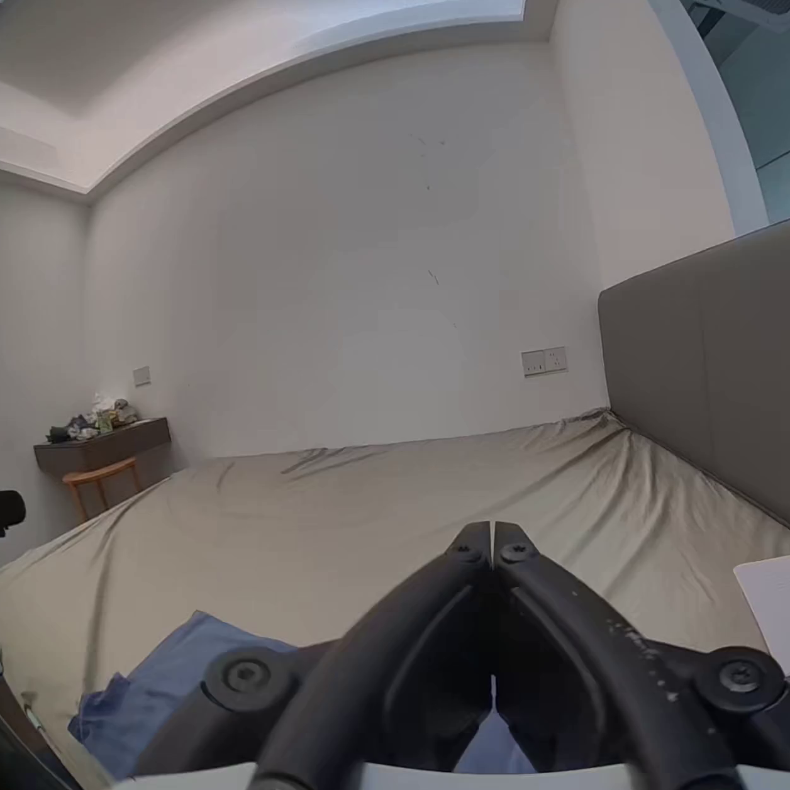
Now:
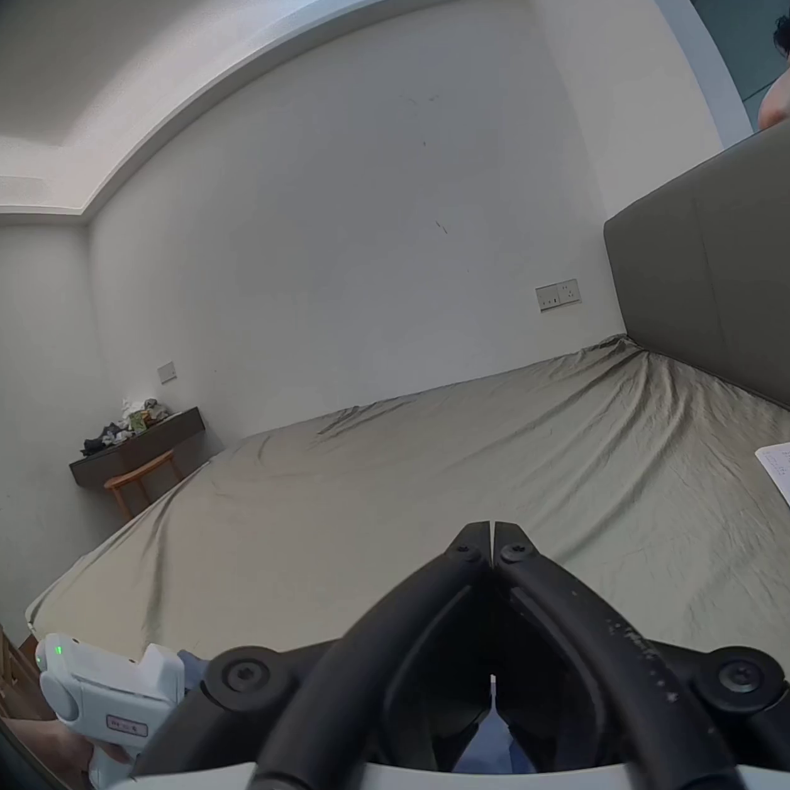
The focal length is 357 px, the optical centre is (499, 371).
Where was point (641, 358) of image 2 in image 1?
[623, 438]
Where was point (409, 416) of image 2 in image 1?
[375, 471]
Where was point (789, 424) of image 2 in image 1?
[773, 536]
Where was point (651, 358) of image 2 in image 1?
[634, 439]
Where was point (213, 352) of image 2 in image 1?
[189, 366]
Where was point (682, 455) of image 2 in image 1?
[655, 564]
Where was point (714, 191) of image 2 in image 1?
[721, 281]
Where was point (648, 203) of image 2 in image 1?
[648, 281]
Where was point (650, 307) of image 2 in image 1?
[638, 387]
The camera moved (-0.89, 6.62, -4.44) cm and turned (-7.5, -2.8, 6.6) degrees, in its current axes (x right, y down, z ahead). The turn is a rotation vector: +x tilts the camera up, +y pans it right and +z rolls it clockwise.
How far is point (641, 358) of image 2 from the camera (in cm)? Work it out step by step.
Same point in image 1: (623, 438)
Lens distortion: too large to triangulate
Depth by eye: about 112.6 cm
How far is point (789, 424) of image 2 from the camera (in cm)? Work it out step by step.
Same point in image 1: (773, 536)
Lens distortion: too large to triangulate
Depth by eye: about 49.5 cm
